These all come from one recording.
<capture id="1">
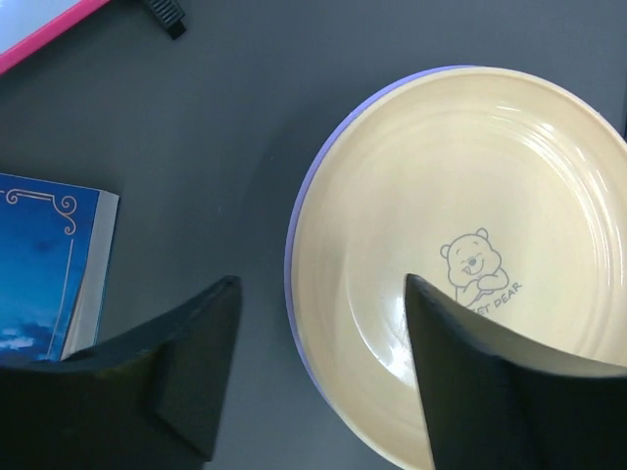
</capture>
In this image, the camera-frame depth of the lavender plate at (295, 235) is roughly 175 mm.
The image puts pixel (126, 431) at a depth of 66 mm.
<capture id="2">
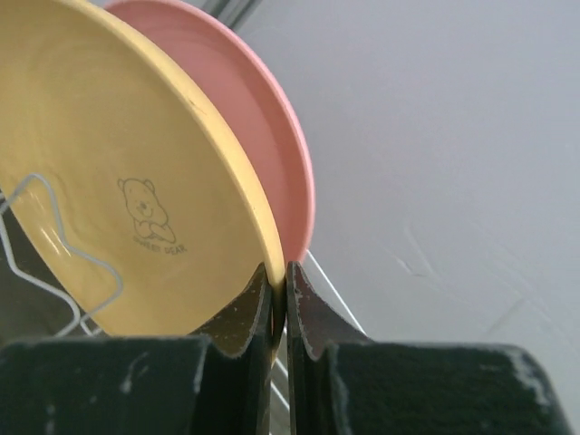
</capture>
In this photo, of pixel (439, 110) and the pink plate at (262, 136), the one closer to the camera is the pink plate at (262, 136).
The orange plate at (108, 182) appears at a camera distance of 199 mm.
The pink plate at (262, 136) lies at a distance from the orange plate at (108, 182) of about 91 mm.
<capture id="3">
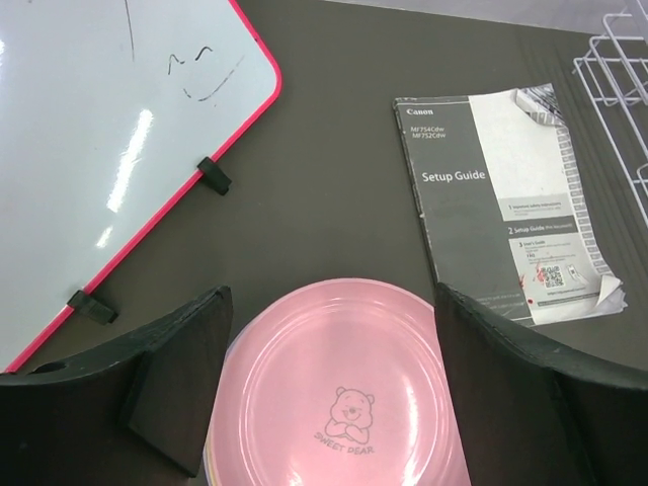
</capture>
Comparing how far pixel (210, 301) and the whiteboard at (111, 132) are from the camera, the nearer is pixel (210, 301).
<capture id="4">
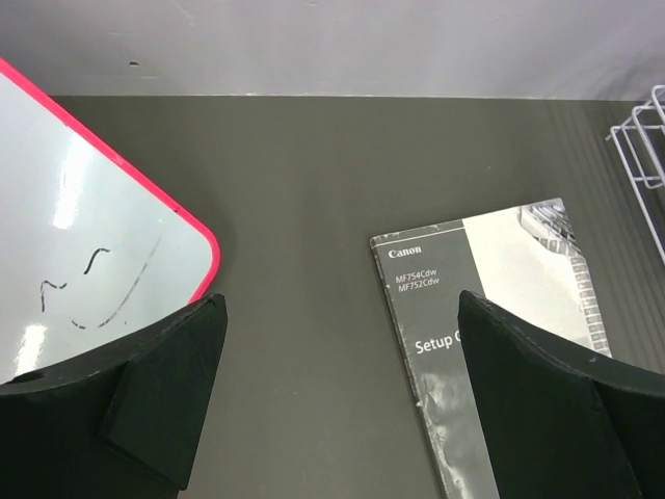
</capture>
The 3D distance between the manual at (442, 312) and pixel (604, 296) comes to 174 mm.
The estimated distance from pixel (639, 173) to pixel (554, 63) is 159 mm.
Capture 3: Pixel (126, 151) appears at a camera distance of 306 mm.
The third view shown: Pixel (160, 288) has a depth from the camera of 332 mm.
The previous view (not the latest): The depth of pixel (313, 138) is 404 mm.
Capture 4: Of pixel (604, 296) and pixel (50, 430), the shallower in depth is pixel (50, 430).
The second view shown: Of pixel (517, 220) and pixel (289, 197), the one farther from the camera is pixel (517, 220).
